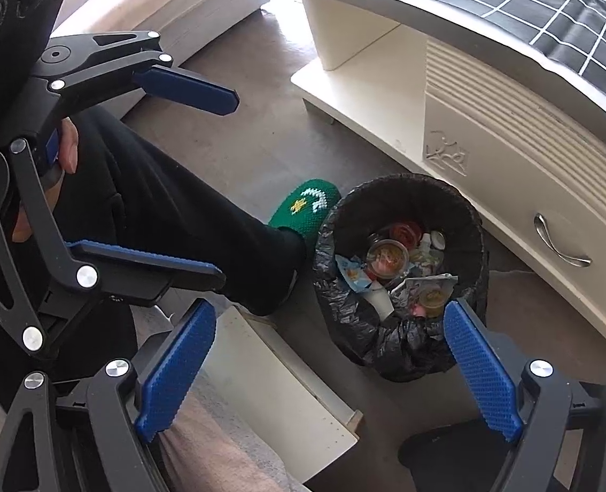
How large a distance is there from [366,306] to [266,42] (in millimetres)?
910

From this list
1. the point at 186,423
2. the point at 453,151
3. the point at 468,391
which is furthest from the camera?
the point at 468,391

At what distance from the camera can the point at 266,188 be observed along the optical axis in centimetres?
72.8

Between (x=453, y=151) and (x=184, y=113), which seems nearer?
(x=453, y=151)

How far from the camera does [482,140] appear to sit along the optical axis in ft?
1.17

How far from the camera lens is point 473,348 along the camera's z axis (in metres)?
0.09

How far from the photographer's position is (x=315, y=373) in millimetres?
565

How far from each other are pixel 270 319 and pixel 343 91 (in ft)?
1.60

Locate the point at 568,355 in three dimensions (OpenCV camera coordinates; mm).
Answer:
(483, 220, 436)

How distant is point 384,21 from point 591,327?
2.679 ft

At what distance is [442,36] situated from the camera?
23.5 cm

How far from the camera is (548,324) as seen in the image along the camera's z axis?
0.47 metres

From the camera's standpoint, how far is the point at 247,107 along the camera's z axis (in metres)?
0.83

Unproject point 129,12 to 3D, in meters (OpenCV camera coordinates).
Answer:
(-0.530, -0.661, 0.679)

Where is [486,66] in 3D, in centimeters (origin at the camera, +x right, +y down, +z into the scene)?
(18.5, -18.0, 25.9)

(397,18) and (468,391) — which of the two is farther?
(468,391)

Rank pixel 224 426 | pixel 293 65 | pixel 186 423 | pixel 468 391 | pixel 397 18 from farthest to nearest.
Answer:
pixel 293 65 → pixel 468 391 → pixel 224 426 → pixel 186 423 → pixel 397 18

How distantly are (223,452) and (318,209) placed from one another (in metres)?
0.45

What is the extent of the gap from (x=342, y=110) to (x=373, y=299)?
376mm

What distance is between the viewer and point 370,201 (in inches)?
19.55

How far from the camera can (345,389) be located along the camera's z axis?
0.54 metres

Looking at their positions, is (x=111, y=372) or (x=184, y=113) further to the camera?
(x=184, y=113)

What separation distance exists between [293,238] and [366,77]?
1.274ft
